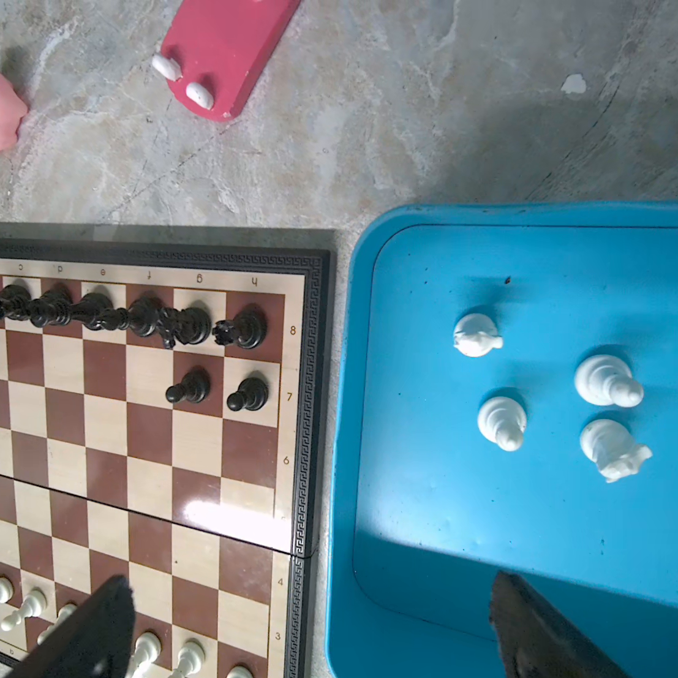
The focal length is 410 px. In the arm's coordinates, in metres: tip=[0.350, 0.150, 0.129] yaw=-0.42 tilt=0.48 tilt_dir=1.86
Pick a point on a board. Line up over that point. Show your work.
Board: at (114, 445)
Going straight down, the gripper lands at: (381, 444)
Gap right in the picture ≈ -0.154 m
Gap up in the picture ≈ -0.011 m
Picture right, in the arm's axes = (cos(yaw), sin(yaw)) = (cos(-0.42), sin(-0.42)) = (0.913, -0.408)
Picture up, in the arm's axes = (-sin(yaw), cos(yaw)) = (0.408, 0.913)
Move = gap right × picture right + gap up × picture up = -0.154 × (0.913, -0.408) + (-0.011) × (0.408, 0.913) = (-0.145, 0.053) m
Goal = tip + move = (0.350, 0.150) + (-0.145, 0.053) = (0.205, 0.203) m
Distance to move = √((-0.145)² + 0.053²) = 0.154 m
Lined up already (within 0.02 m)? 0.154 ≥ 0.02, so no
